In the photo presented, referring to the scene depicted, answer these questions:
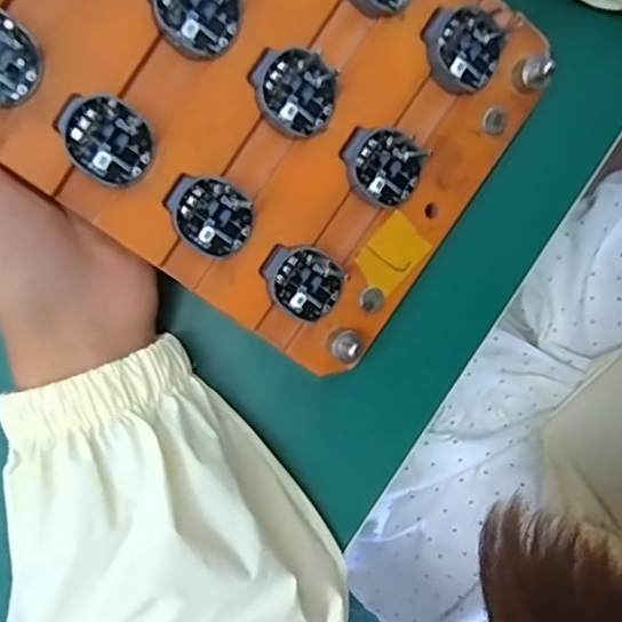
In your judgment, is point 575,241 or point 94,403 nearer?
point 94,403

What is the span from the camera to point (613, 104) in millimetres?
279

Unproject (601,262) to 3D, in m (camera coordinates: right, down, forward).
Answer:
(0.181, -0.030, 0.401)

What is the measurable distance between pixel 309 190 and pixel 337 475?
0.12 metres

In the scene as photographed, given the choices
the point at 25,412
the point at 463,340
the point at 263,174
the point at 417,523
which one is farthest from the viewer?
the point at 417,523

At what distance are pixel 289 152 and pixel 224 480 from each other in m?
0.12

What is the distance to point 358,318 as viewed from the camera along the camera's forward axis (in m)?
0.24

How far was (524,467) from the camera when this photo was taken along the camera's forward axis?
38.1cm

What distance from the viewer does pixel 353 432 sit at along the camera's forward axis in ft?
0.91

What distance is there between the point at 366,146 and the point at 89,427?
0.14 meters

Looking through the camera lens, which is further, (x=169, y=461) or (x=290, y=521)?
(x=290, y=521)

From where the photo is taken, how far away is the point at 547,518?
0.27 meters

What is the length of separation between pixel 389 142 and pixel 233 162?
0.06 meters

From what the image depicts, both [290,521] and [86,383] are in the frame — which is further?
[290,521]

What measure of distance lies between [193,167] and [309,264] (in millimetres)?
52

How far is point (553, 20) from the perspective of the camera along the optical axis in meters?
0.27

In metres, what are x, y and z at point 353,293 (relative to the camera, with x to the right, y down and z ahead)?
(0.016, -0.006, 0.240)

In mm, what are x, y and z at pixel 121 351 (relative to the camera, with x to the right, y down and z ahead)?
(-65, 14, 216)

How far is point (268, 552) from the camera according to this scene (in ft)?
0.71

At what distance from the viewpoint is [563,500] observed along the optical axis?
1.219 feet

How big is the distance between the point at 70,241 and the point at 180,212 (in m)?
0.04

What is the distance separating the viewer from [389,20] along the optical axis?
9.01 inches

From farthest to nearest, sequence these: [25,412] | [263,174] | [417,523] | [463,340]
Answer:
1. [417,523]
2. [463,340]
3. [263,174]
4. [25,412]
